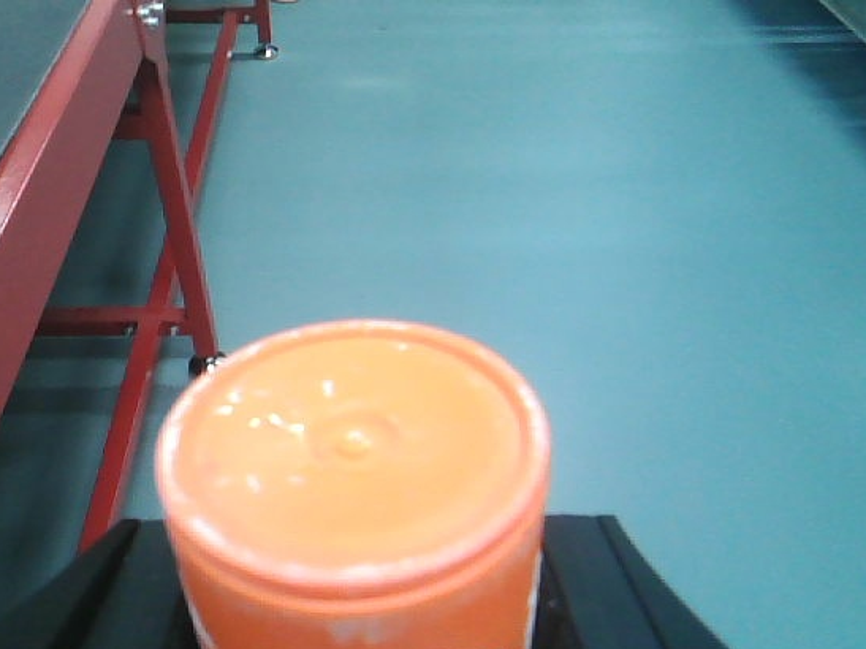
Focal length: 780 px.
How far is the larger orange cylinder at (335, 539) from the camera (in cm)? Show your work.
Actual size ≈ 4.7 cm
Endpoints: (170, 539), (542, 539)
Apparent size = 542 - 170 = 372 px
Depth = focal length · actual size / apparent size = 780 · 4.7 / 372 = 9.9 cm
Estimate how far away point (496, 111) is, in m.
2.198
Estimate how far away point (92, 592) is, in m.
0.109
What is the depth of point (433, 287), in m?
1.707
